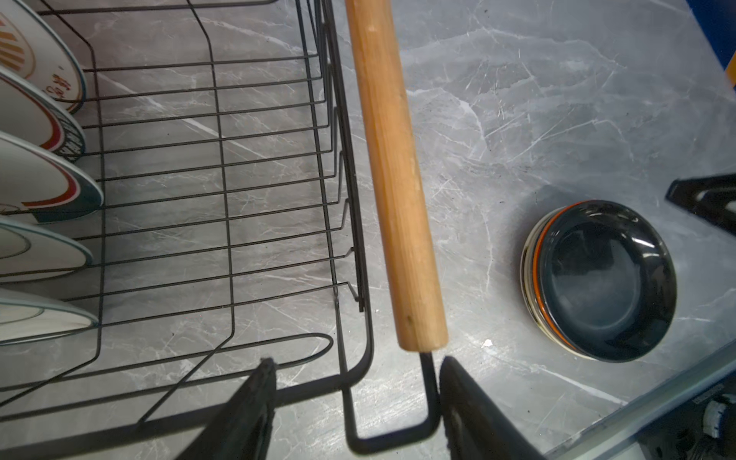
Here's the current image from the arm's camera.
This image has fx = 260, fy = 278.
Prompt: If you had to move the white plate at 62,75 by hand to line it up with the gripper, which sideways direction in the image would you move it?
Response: Right.

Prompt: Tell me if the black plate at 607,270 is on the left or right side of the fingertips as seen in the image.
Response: Right.

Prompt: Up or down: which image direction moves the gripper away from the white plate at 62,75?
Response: Down.

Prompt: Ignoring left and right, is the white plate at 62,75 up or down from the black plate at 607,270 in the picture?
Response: Up.

